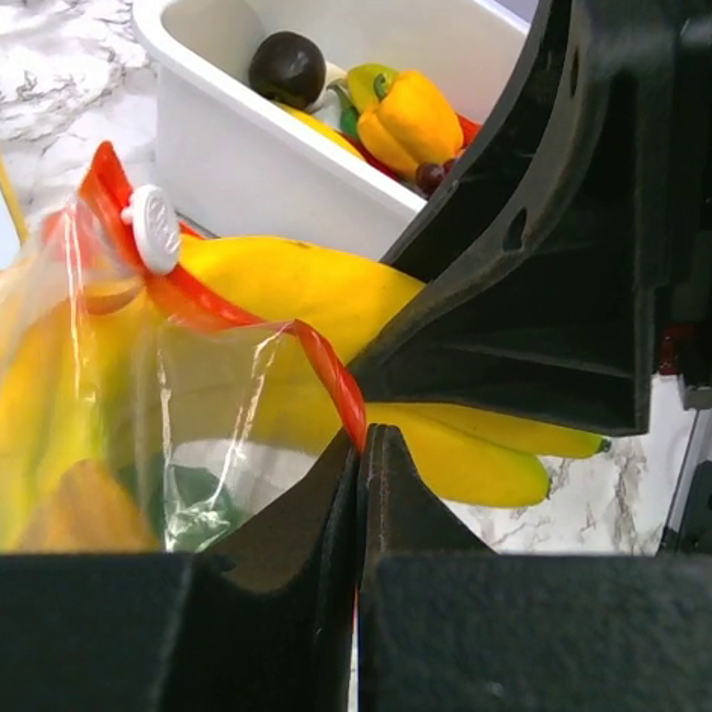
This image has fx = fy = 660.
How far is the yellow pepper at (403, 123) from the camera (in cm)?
55.7
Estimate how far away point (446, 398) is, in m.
0.177
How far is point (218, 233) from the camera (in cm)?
48.2
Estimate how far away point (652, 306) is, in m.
0.127
